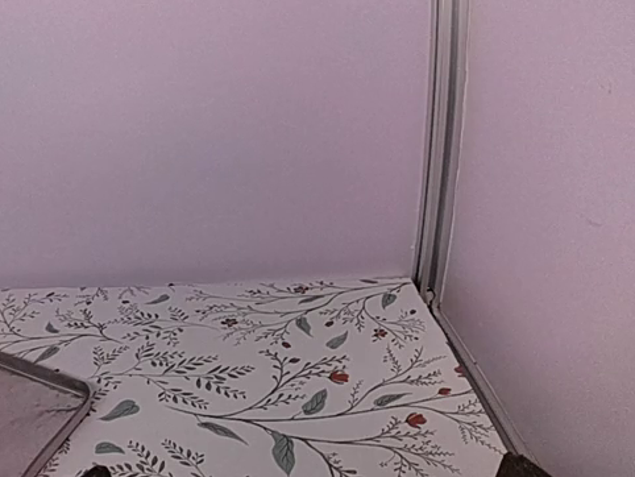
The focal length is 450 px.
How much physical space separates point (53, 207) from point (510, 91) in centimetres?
48.8

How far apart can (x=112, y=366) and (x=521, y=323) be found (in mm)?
352

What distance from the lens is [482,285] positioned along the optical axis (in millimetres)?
427

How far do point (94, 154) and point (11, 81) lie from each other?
0.439 feet

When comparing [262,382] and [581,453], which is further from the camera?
[262,382]

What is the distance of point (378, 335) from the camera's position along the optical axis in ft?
1.330

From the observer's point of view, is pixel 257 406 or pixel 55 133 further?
pixel 55 133

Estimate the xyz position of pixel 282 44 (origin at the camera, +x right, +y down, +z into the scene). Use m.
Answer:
(-0.034, -0.198, 0.428)

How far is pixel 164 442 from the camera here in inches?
10.88

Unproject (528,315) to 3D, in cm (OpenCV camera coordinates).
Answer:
(17.5, 6.2, 33.9)

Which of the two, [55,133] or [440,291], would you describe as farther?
[440,291]

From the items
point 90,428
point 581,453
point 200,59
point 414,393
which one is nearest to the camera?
point 581,453

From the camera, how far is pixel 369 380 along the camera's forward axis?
13.71 inches

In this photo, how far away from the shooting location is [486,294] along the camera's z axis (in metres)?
0.416

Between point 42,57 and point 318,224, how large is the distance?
1.185 feet

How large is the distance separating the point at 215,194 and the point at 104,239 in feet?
0.463

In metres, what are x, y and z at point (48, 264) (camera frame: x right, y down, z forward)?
(-0.324, 0.027, 0.474)

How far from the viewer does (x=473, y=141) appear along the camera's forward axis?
0.437m

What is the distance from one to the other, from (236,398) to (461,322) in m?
0.266

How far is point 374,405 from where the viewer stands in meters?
0.320

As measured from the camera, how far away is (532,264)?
1.101 feet

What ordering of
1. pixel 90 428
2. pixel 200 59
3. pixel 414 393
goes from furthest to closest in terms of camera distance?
pixel 200 59 > pixel 414 393 > pixel 90 428

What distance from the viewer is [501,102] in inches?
14.77
